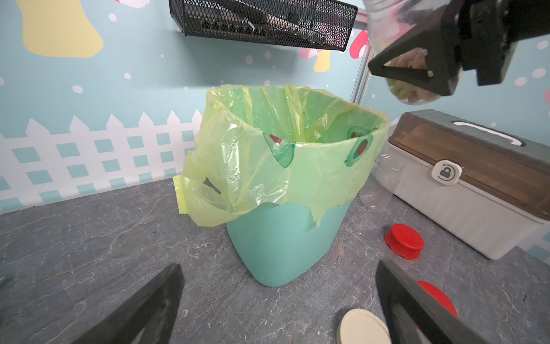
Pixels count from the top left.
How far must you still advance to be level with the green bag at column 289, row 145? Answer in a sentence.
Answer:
Looking down the gripper's axis, the fingertips are behind the green bag at column 289, row 145 by 0.092 metres.
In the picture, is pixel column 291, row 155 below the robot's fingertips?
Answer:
No.
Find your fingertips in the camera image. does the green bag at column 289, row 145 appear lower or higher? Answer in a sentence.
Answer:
The green bag at column 289, row 145 is higher in the camera image.
